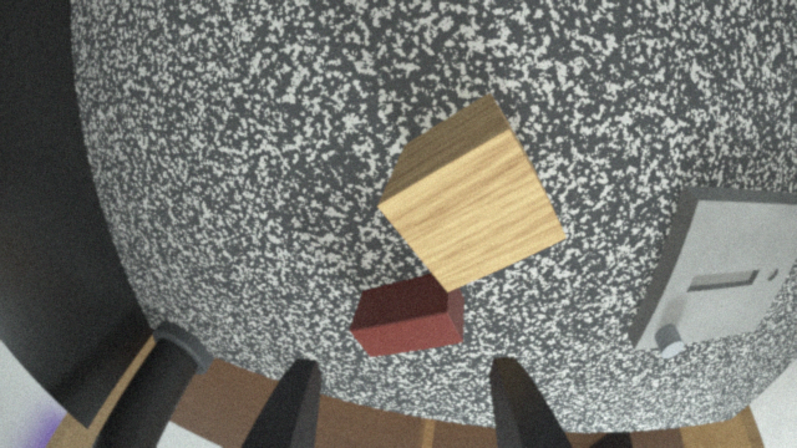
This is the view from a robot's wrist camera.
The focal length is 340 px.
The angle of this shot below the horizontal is 57°.
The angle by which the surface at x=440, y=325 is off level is 0°.
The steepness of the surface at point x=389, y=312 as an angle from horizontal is 90°.
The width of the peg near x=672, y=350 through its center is 22 millimeters.
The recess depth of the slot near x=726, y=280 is 7 millimeters.
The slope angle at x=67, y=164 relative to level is 90°.
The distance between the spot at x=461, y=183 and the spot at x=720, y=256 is 219 millimeters.
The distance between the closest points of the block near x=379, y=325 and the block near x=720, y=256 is 151 millimeters.
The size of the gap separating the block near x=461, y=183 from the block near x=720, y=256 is 111 millimeters.
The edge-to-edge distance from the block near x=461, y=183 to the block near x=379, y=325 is 45 millimeters.
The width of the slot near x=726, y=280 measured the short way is 16 millimeters.
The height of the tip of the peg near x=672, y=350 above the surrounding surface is 19 millimeters.
